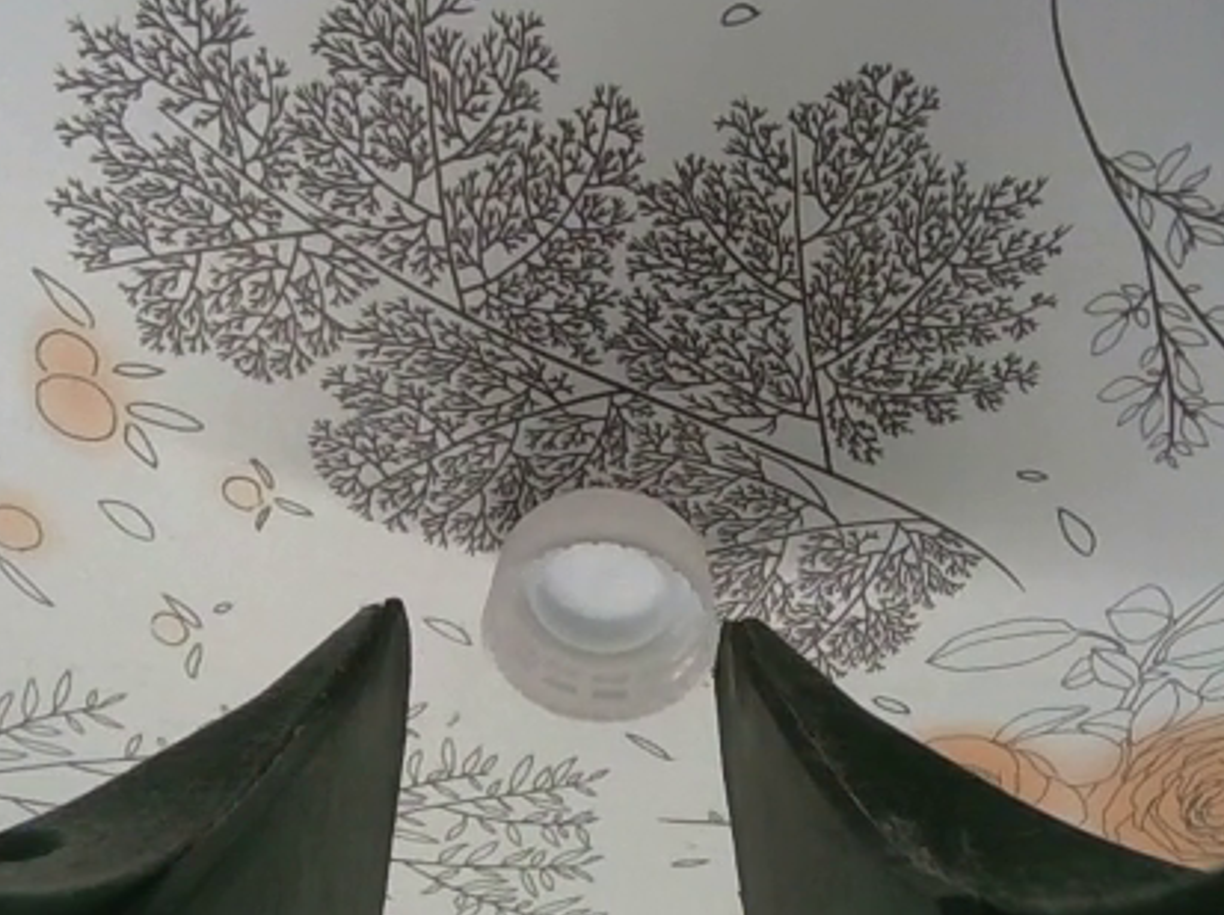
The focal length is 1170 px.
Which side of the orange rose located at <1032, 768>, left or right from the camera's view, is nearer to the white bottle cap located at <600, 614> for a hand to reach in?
left
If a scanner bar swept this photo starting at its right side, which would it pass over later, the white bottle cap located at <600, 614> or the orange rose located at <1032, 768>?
the white bottle cap
